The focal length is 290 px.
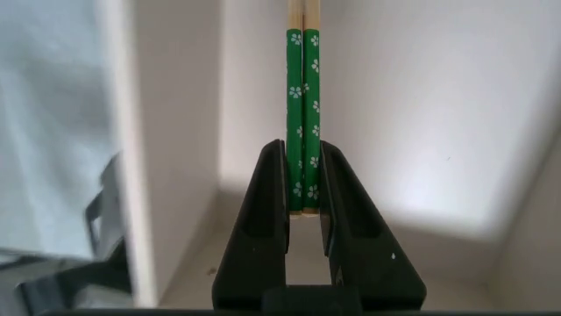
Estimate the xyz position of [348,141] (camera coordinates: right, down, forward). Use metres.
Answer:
(0.075, -0.017, 0.307)

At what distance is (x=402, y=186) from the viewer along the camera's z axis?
30.9 cm

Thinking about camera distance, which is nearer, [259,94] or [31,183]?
[259,94]

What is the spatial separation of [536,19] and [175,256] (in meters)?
0.381

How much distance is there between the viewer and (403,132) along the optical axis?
0.292 meters

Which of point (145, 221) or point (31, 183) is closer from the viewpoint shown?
point (145, 221)

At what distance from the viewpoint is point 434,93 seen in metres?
0.274

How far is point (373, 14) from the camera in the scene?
0.265m

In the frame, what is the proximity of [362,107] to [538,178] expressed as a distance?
173 millimetres

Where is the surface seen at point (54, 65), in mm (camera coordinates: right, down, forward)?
(-634, -262, 800)

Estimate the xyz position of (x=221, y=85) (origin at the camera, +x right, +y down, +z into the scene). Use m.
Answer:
(-0.062, -0.078, 0.308)

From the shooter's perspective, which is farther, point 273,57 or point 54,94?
point 54,94

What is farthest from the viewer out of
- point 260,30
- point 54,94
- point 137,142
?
point 54,94

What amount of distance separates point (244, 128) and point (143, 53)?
0.151 meters

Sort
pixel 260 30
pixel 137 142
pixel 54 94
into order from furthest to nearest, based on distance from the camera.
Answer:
pixel 54 94, pixel 260 30, pixel 137 142

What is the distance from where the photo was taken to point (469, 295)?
12.46 inches

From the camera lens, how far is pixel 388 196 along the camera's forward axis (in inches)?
12.46

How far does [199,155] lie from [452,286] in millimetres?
323

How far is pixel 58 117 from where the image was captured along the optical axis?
33.78 inches

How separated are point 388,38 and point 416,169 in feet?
0.447

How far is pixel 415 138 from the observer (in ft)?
0.954

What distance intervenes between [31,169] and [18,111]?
210 millimetres

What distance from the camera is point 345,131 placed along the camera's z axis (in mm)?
305
